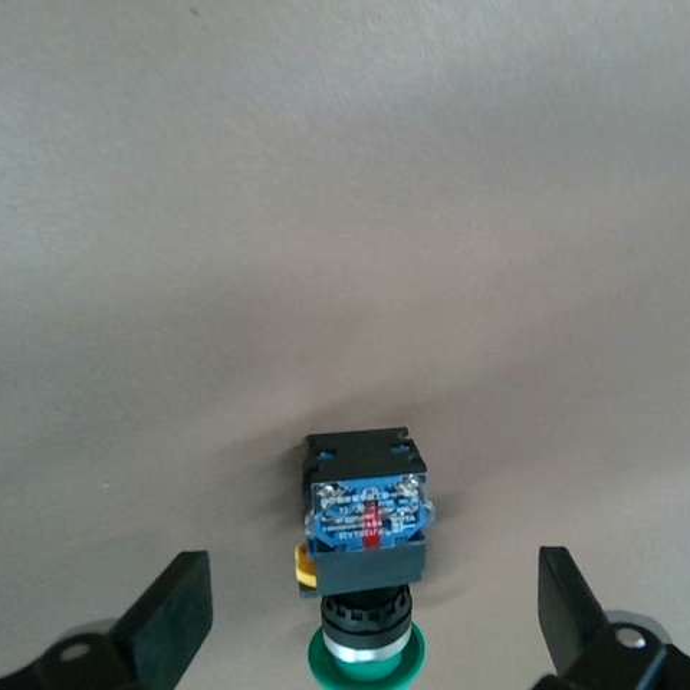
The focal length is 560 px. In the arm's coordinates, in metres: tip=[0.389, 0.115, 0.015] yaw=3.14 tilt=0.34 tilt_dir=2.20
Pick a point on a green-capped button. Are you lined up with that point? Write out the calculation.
Green-capped button: pixel (365, 538)
Going straight down, the gripper lands at: (377, 561)
Gap right in the picture: about -0.003 m
Gap up in the picture: about 0.009 m
Picture right, in the arm's axes = (cos(yaw), sin(yaw)) = (cos(3.14), sin(3.14)) = (-1.000, 0.002)
Picture up, in the arm's axes = (-sin(yaw), cos(yaw)) = (-0.002, -1.000)
Move = gap right * picture right + gap up * picture up = -0.003 * (-1.000, 0.002) + 0.009 * (-0.002, -1.000) = (0.003, -0.009) m
Target = tip + move = (0.389, 0.115) + (0.003, -0.009) = (0.392, 0.106) m
Distance to move = sqrt(0.003^2 + (-0.009)^2) = 0.009 m
Lined up (within 0.02 m)? 0.009 < 0.02, so yes
